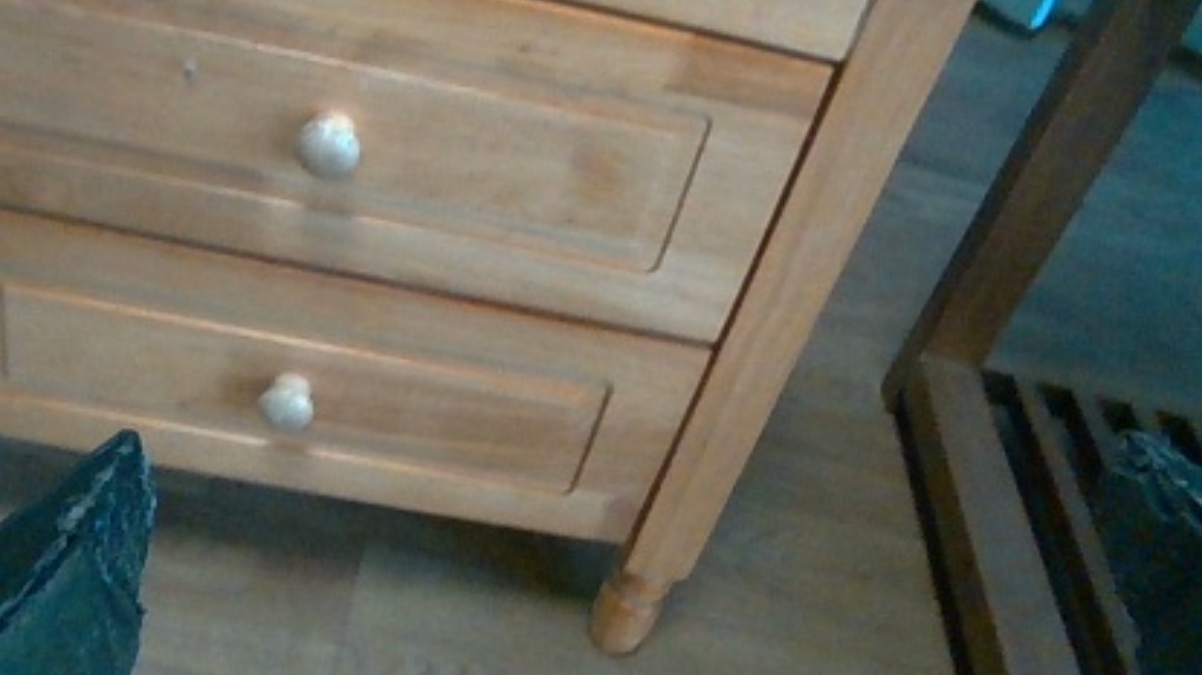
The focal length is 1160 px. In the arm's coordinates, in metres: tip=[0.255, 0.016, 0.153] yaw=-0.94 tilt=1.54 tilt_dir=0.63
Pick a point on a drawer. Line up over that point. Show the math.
Drawer: pixel (166, 73)
Where the gripper would land: below the image
Error right in the image ≈ -0.117 m
Error up in the image ≈ 0.335 m
Image right, in the arm's axes = (cos(yaw), sin(yaw)) = (cos(-0.94), sin(-0.94)) = (0.590, -0.808)
Image up, in the arm's axes = (-sin(yaw), cos(yaw)) = (0.808, 0.590)
Move = error right · image right + error up · image up = -0.117 · (0.590, -0.808) + 0.335 · (0.808, 0.590) = (0.202, 0.292) m
New position = tip + move = (0.255, 0.016) + (0.202, 0.292) = (0.457, 0.308) m
Distance to move = √(0.202² + 0.292²) = 0.355 m
Already lined up (within 0.02 m)? 0.355 ≥ 0.02, so no
